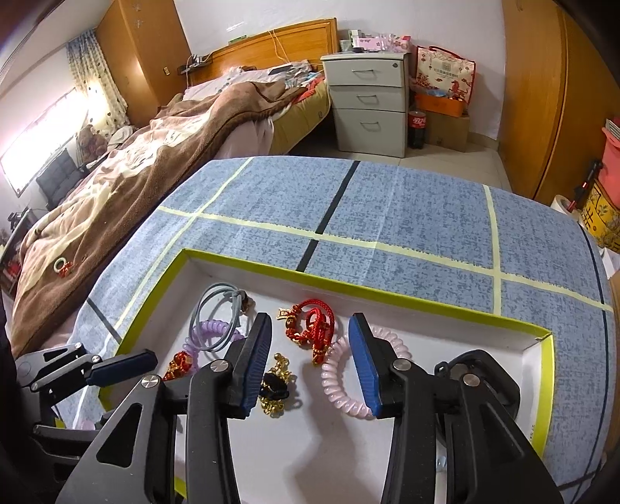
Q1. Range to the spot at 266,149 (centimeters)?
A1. About 74.5 centimetres.

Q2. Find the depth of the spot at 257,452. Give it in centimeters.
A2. The depth is 10.5 centimetres.

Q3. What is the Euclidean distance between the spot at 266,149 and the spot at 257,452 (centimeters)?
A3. roughly 81.6 centimetres

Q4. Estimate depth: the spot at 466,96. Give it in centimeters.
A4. About 86.5 centimetres.

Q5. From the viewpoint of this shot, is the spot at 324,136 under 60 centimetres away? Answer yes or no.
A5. No.

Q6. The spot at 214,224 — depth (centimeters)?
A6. That's 24.1 centimetres.

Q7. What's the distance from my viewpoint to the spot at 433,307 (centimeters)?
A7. Approximately 11.4 centimetres.

